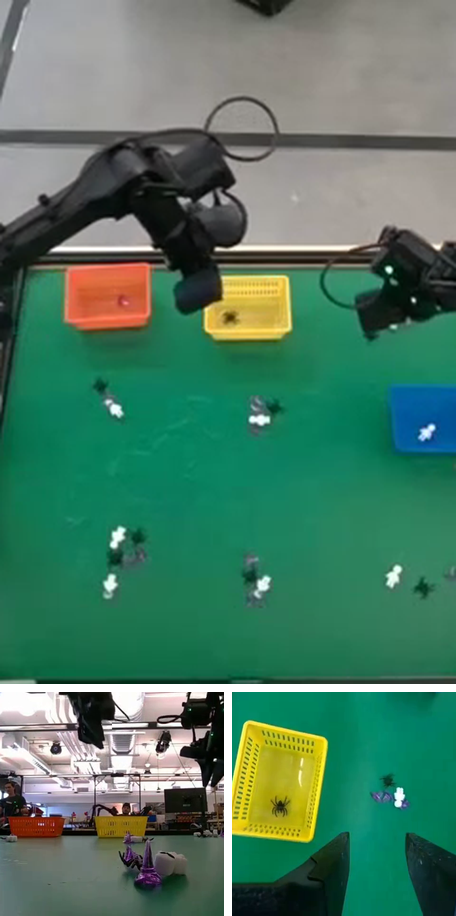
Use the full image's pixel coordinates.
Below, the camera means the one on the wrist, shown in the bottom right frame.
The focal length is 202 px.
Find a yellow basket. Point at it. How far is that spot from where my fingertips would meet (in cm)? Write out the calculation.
Where the fingertips would meet: pixel (378, 841), depth ≈ 11.0 cm
Yellow basket: pixel (252, 760), depth ≈ 29.9 cm
Forward = object depth - fingertip depth = 29.9 - 11.0 = 18.9 cm
Right of the fingertips ≈ -17.0 cm
Down from the fingertips ≈ -8.7 cm
Total distance = sqrt(forward^2 + right^2 + down^2) = sqrt(18.9^2 + (-17.0)^2 + (-8.7)^2) = 26.9 cm
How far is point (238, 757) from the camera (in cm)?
26.2
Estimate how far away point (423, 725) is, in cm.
39.9
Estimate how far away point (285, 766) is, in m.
0.328
